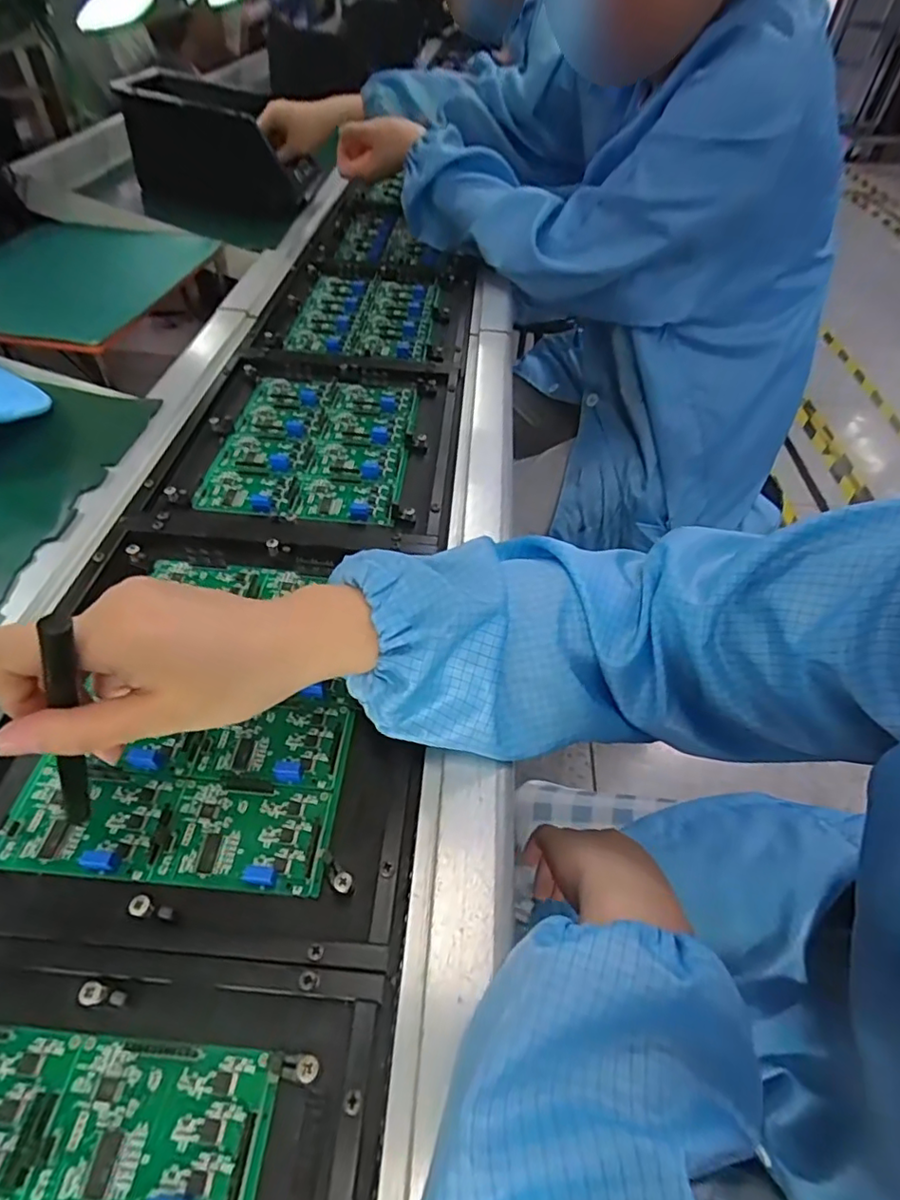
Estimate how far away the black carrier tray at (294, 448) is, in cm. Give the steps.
Opposite edges: (132, 503), (449, 518)
True span ≈ 27.7 cm
Span in pixels = √((449 − 132)² + (518 − 503)²) = 317 px
Focal length ≈ 580 px
Depth = focal length × true span / span in pixels = 580 × 27.7 / 317 = 50.7 cm
